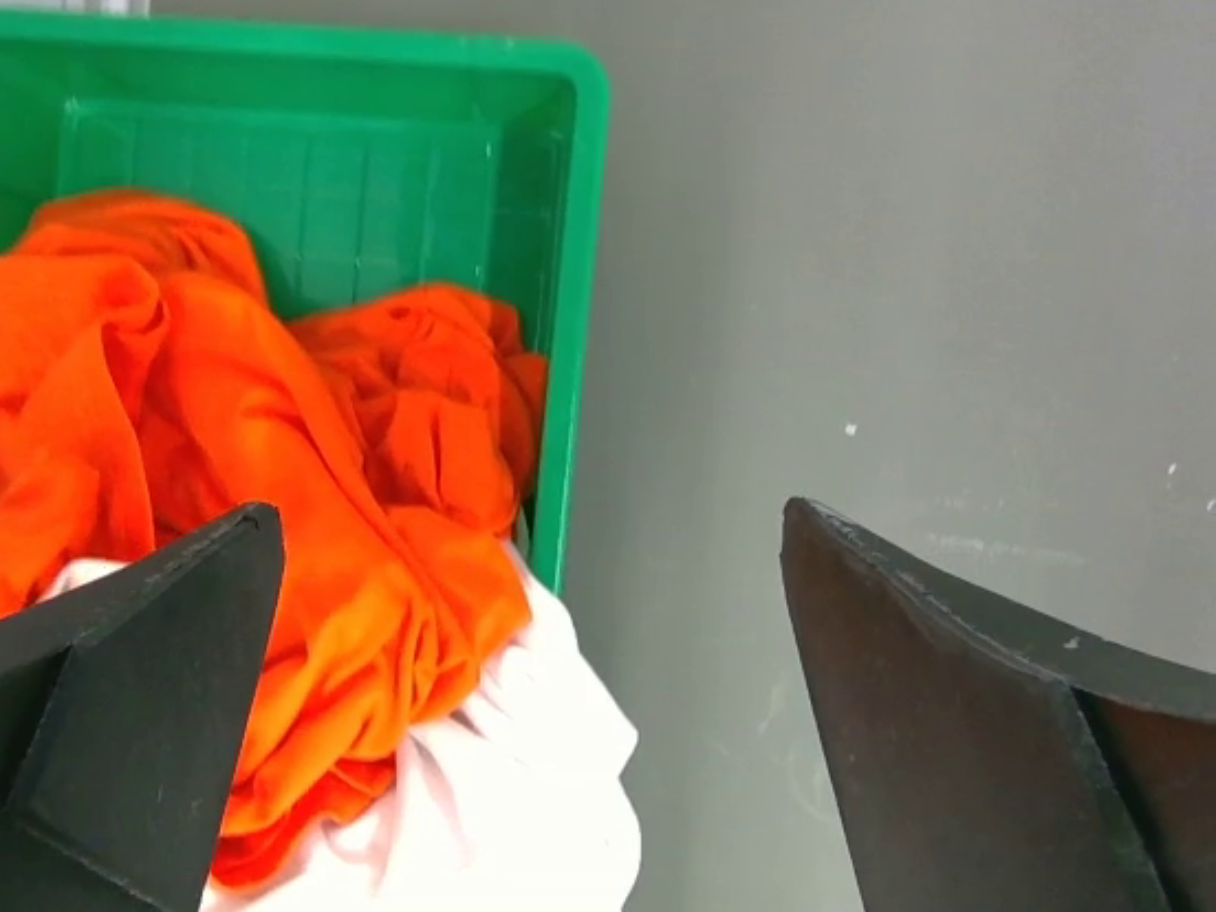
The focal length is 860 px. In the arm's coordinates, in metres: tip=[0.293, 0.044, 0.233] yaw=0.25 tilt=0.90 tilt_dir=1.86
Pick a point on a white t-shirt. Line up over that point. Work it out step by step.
White t-shirt: pixel (512, 785)
Going straight down, the gripper lands at: (556, 477)
Gap right in the picture ~ -0.014 m
Gap up in the picture ~ -0.098 m
Picture right, in the arm's axes = (cos(yaw), sin(yaw)) = (cos(0.25), sin(0.25)) = (0.969, 0.247)
Picture up, in the arm's axes = (-sin(yaw), cos(yaw)) = (-0.247, 0.969)
Move = gap right * picture right + gap up * picture up = -0.014 * (0.969, 0.247) + (-0.098) * (-0.247, 0.969) = (0.011, -0.098) m
New position = tip + move = (0.293, 0.044) + (0.011, -0.098) = (0.304, -0.054) m
Distance to move = sqrt(0.011**2 + (-0.098)**2) = 0.099 m
Lined up already (within 0.02 m)? 0.099 >= 0.02, so no
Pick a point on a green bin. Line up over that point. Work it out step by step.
Green bin: pixel (313, 69)
Going straight down, the gripper lands at: (556, 477)
Gap right in the picture ~ -0.090 m
Gap up in the picture ~ 0.151 m
Picture right, in the arm's axes = (cos(yaw), sin(yaw)) = (cos(0.25), sin(0.25)) = (0.969, 0.247)
Picture up, in the arm's axes = (-sin(yaw), cos(yaw)) = (-0.247, 0.969)
Move = gap right * picture right + gap up * picture up = -0.090 * (0.969, 0.247) + 0.151 * (-0.247, 0.969) = (-0.125, 0.124) m
New position = tip + move = (0.293, 0.044) + (-0.125, 0.124) = (0.168, 0.168) m
Distance to move = sqrt((-0.125)**2 + 0.124**2) = 0.176 m
Lined up already (within 0.02 m)? 0.176 >= 0.02, so no
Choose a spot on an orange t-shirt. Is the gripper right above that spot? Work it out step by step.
Orange t-shirt: pixel (203, 410)
Going straight down, the gripper lands at: (556, 477)
Gap right in the picture ~ -0.117 m
Gap up in the picture ~ 0.023 m
Picture right, in the arm's axes = (cos(yaw), sin(yaw)) = (cos(0.25), sin(0.25)) = (0.969, 0.247)
Picture up, in the arm's axes = (-sin(yaw), cos(yaw)) = (-0.247, 0.969)
Move = gap right * picture right + gap up * picture up = -0.117 * (0.969, 0.247) + 0.023 * (-0.247, 0.969) = (-0.119, -0.007) m
New position = tip + move = (0.293, 0.044) + (-0.119, -0.007) = (0.174, 0.037) m
Distance to move = sqrt((-0.119)**2 + (-0.007)**2) = 0.119 m
Lined up (within 0.02 m)? 0.119 >= 0.02, so no
